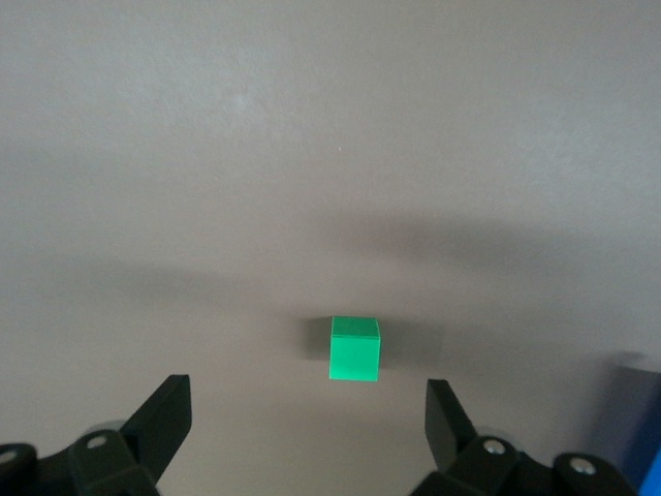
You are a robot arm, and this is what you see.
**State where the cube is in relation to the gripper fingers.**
The cube is ahead of the gripper, between the lines of its two black fingers.

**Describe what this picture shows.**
A small green cube sits on a plain greyish surface in front of two black gripper fingers, with part of a blue object at the lower right edge.

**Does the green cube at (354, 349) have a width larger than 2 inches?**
no

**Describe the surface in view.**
It is a plain, smooth, greyish-beige surface with soft shadows.

